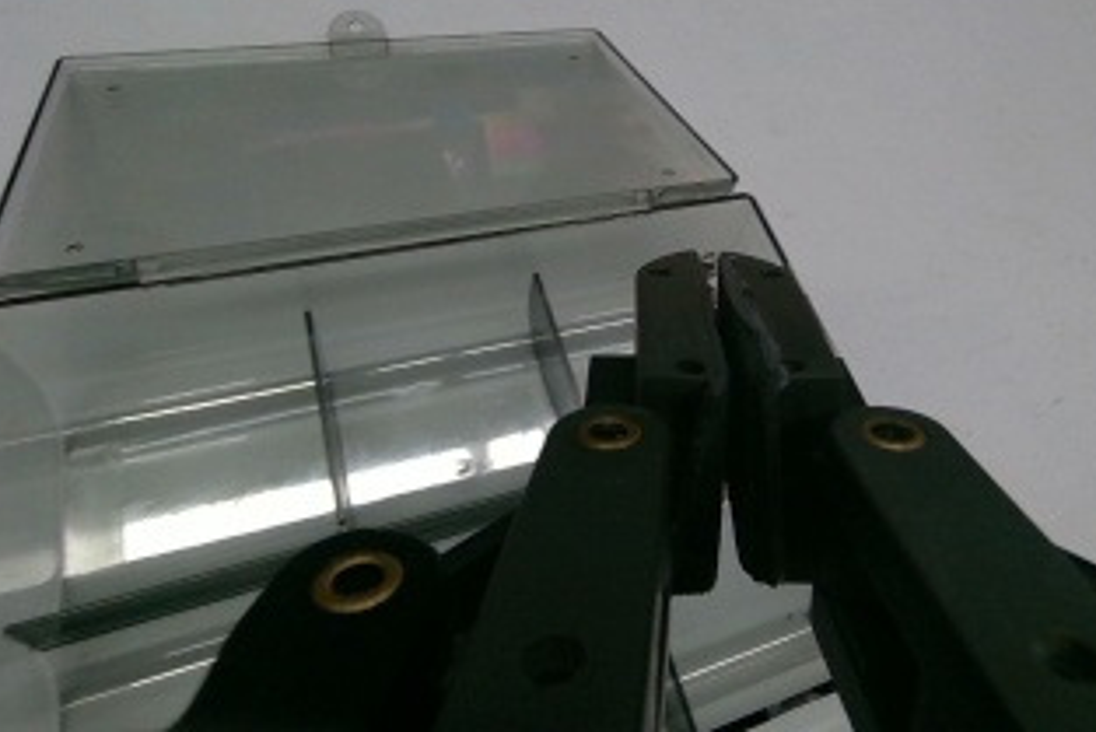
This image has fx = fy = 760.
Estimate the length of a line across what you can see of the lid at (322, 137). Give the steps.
Actual span ≈ 18.6 cm
Endpoints: (8, 185), (652, 87)
Span in pixels = √((652 − 8)² + (185 − 87)²) = 651 px
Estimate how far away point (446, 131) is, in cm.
25.7
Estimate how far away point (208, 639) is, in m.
0.16
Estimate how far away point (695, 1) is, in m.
0.33
